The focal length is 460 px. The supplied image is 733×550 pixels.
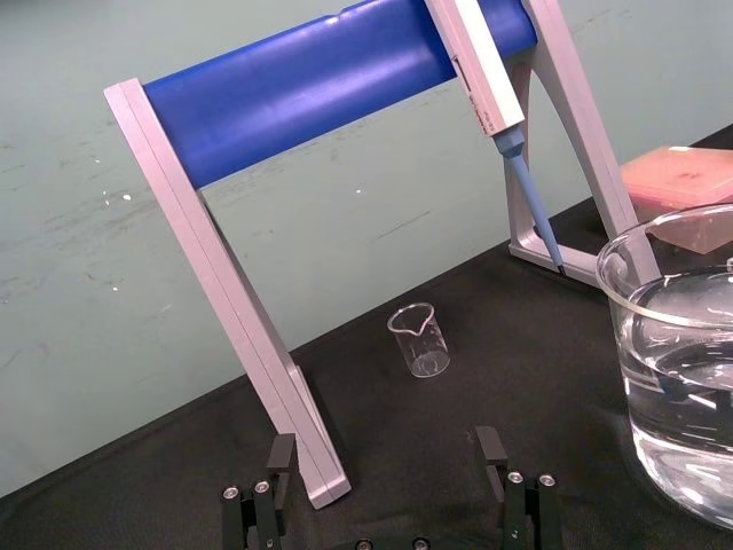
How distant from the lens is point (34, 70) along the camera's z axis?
20.52 inches

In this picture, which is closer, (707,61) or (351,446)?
(351,446)

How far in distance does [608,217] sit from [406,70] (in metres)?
0.185

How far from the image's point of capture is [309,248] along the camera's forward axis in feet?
2.367

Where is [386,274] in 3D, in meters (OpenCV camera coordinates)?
(0.027, -0.001, 0.780)

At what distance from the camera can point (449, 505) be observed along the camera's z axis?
10.50 inches

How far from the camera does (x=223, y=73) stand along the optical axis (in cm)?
25.0

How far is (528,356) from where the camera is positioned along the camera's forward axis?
336 millimetres

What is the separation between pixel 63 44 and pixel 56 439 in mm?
590

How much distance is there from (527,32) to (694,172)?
0.172 metres

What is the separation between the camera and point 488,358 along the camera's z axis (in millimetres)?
350

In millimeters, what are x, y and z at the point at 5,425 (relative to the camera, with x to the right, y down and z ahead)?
(-561, 231, 691)

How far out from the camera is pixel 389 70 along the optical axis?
0.907ft

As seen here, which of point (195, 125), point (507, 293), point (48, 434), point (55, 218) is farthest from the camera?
point (48, 434)

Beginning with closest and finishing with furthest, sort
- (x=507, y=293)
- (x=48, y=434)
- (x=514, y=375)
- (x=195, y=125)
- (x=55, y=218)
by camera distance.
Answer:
(x=195, y=125) < (x=514, y=375) < (x=507, y=293) < (x=55, y=218) < (x=48, y=434)

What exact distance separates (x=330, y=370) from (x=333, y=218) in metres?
0.344

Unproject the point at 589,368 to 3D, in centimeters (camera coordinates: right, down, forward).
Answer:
(14.8, 6.3, 30.7)

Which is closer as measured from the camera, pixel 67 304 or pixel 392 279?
pixel 67 304

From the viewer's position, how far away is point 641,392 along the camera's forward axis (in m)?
0.197

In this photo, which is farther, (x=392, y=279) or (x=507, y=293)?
(x=392, y=279)

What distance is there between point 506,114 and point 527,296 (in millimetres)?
189

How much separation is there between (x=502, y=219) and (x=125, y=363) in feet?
2.195

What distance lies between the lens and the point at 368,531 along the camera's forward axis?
0.899 ft
